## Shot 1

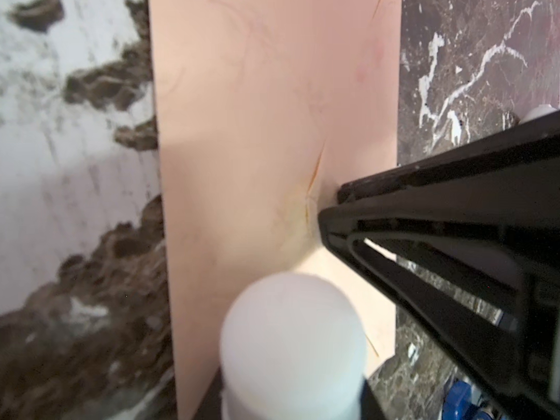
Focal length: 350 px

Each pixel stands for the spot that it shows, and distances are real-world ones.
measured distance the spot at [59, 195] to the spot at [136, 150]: 1.7cm
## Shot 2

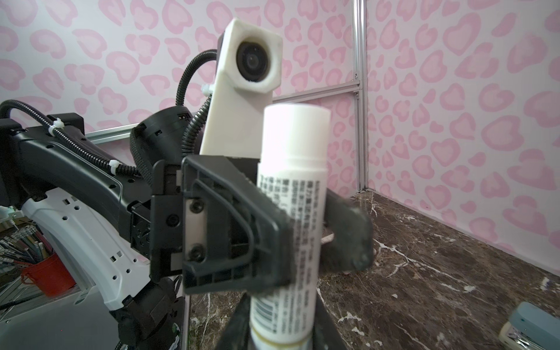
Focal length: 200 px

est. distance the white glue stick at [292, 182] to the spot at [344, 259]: 3.1cm
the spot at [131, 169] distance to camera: 24.3cm
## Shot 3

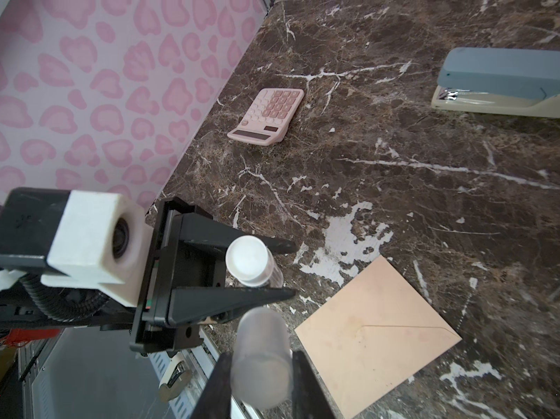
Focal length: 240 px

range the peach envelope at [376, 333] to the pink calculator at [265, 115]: 40.8cm
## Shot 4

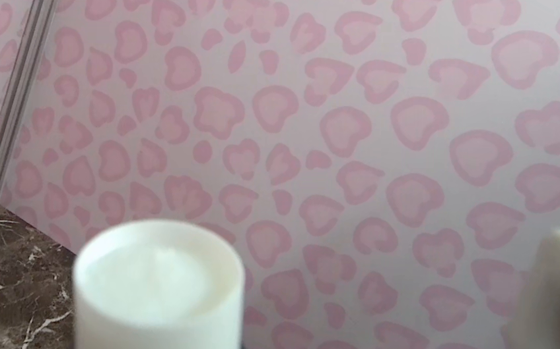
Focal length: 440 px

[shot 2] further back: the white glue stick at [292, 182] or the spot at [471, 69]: the spot at [471, 69]
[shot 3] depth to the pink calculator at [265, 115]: 49.2cm
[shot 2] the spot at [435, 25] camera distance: 50.7cm
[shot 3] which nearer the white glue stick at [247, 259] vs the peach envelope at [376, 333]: the white glue stick
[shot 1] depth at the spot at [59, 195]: 6.8cm
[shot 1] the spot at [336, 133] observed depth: 12.3cm
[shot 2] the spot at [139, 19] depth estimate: 50.5cm
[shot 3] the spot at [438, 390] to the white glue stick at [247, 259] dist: 28.1cm
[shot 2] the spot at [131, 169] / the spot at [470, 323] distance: 57.8cm
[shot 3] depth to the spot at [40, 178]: 49.4cm
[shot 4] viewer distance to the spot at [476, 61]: 70.1cm
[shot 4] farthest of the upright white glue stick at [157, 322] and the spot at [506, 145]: the spot at [506, 145]
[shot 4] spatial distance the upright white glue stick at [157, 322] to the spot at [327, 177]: 69.2cm
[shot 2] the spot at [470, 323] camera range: 33.8cm
